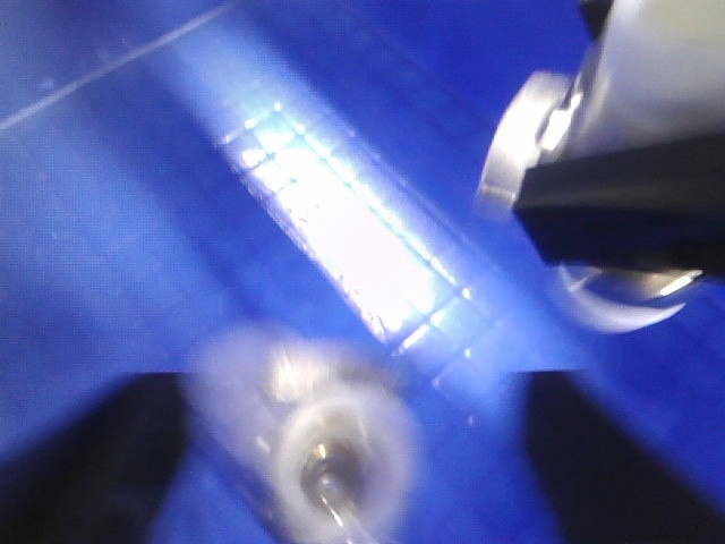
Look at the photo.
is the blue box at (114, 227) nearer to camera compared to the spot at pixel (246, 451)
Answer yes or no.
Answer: No
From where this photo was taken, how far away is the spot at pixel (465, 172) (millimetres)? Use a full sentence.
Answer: From where the picture was taken, the spot at pixel (465, 172) is about 320 mm away.
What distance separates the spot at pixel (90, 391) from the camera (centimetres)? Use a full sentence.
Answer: Along the camera's viewing axis, the spot at pixel (90, 391) is 27.6 cm out.
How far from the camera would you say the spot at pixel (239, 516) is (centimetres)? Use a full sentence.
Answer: Looking through the camera, the spot at pixel (239, 516) is about 25.8 cm away.
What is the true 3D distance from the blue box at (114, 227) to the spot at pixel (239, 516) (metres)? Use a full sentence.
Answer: A straight line from the blue box at (114, 227) to the spot at pixel (239, 516) would be 0.157 m long.
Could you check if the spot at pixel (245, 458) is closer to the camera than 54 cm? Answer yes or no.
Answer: Yes
